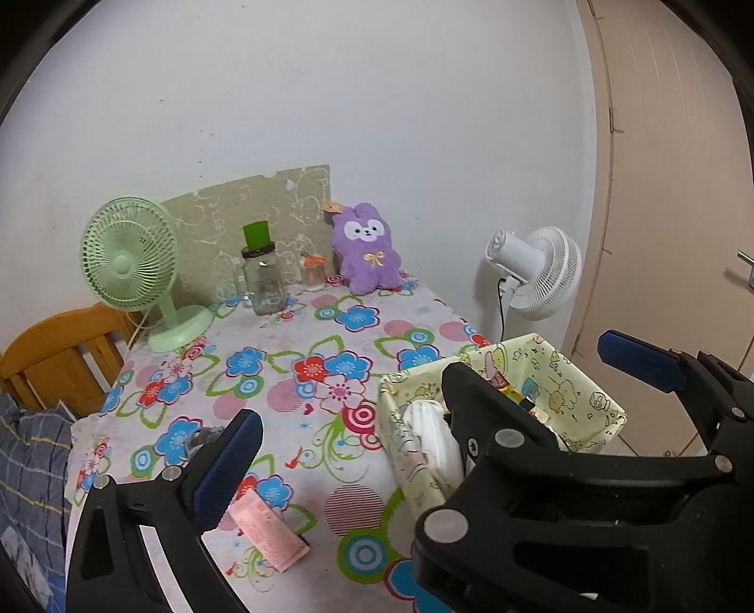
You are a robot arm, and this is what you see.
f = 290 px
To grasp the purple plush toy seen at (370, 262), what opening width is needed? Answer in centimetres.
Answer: 11.9 centimetres.
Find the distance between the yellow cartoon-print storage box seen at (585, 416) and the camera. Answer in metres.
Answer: 0.229 metres.
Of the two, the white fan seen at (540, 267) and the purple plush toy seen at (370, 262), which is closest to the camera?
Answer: The purple plush toy.
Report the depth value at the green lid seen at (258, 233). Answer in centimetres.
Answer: 50.1 centimetres.
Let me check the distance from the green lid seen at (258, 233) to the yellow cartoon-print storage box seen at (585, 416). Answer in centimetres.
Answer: 58.5 centimetres.
